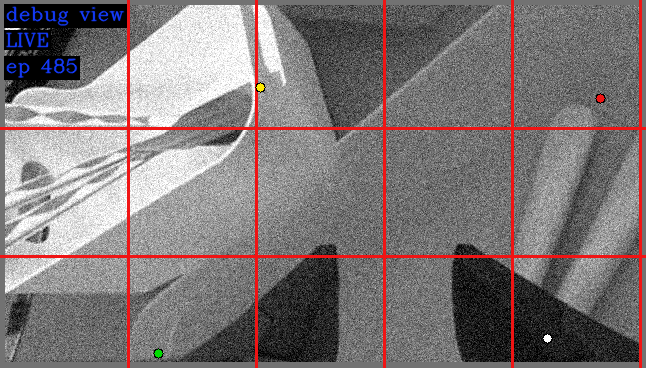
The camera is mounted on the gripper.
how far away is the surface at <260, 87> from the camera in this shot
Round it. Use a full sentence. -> From where the picture was taken, the surface at <260, 87> is about 20 cm away.
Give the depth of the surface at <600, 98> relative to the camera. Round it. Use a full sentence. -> The surface at <600, 98> appears at a camera distance of 19 cm.
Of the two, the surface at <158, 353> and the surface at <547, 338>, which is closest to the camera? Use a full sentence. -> Between the surface at <158, 353> and the surface at <547, 338>, the one closer to the camera is the surface at <547, 338>.
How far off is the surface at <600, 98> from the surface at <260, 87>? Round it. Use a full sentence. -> Going straight from the surface at <260, 87> to the surface at <600, 98> covers 14 cm.
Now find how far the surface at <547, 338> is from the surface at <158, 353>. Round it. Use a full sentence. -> The estimated distance from the surface at <547, 338> to the surface at <158, 353> is 19 cm.
